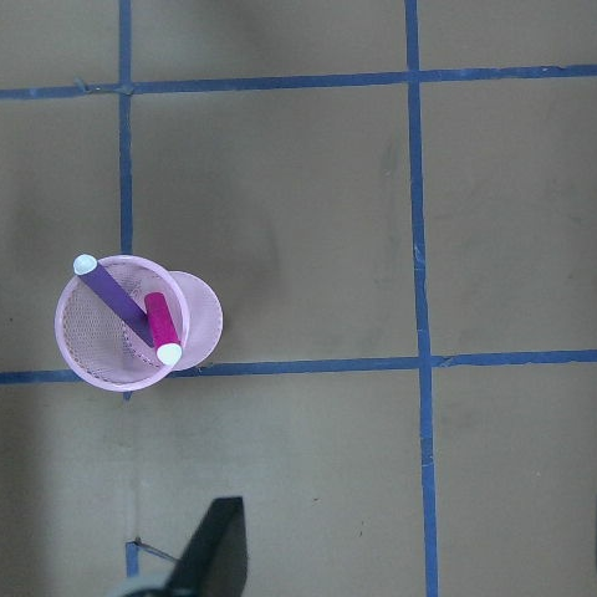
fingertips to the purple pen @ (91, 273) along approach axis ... 19 cm
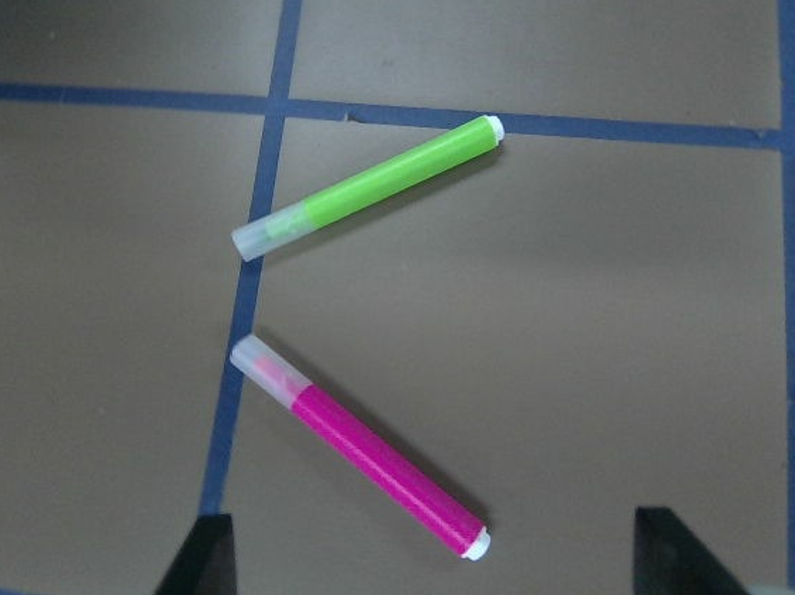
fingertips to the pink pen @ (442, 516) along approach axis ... 10 cm
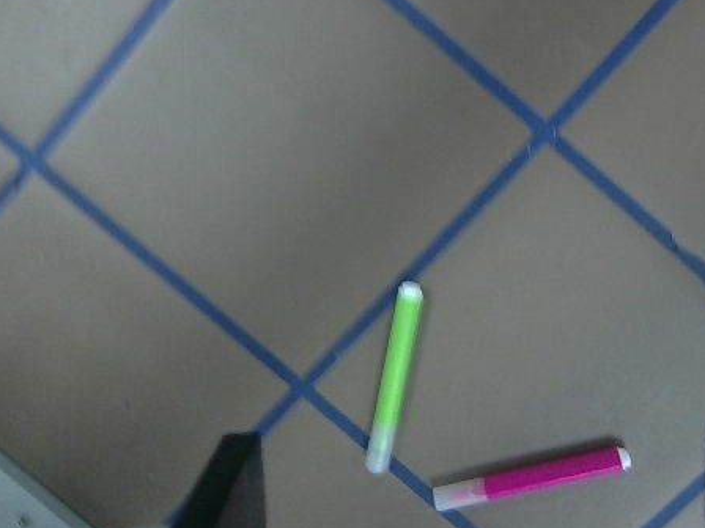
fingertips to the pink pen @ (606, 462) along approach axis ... 30 cm
